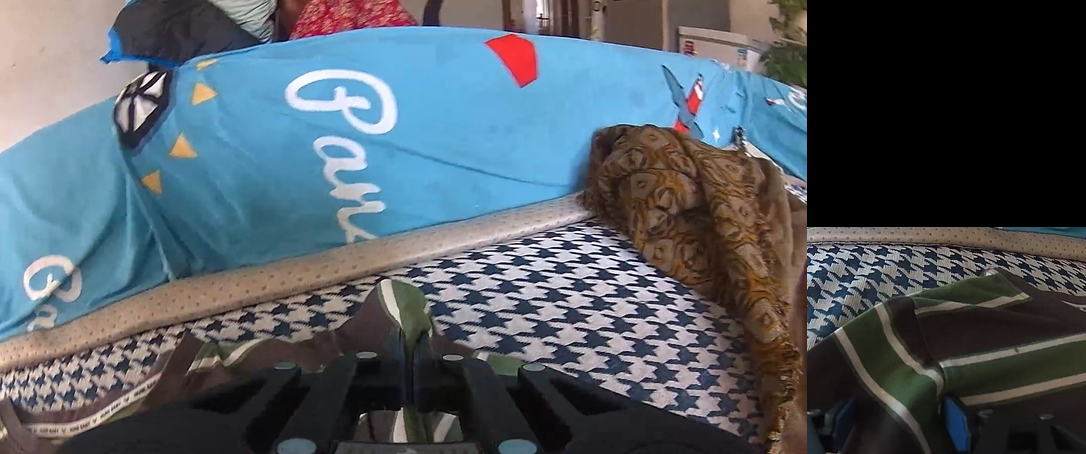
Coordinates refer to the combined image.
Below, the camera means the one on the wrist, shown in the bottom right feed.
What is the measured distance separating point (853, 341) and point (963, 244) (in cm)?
18.0

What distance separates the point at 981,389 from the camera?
0.514 ft

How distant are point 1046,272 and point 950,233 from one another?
109 millimetres

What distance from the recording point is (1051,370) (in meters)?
0.17

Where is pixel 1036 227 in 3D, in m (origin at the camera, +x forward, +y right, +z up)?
(0.301, 0.113, 0.133)

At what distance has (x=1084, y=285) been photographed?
27.2 cm

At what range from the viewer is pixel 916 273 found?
24.0cm

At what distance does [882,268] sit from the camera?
232mm

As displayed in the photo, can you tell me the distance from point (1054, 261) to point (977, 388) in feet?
0.70

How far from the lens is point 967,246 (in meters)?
0.28

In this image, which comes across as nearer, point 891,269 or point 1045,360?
point 1045,360

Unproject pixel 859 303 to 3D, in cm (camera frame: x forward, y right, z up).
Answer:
(20.4, -6.7, 2.9)

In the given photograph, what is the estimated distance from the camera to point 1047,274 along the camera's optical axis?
0.27 m

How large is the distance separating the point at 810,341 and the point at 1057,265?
263 mm

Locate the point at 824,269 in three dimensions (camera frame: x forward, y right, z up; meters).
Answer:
(0.221, -0.107, 0.064)

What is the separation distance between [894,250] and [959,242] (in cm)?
6.8

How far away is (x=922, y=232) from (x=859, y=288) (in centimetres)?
9.9

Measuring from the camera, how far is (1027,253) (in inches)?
11.44

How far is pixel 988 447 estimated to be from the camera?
0.08 metres
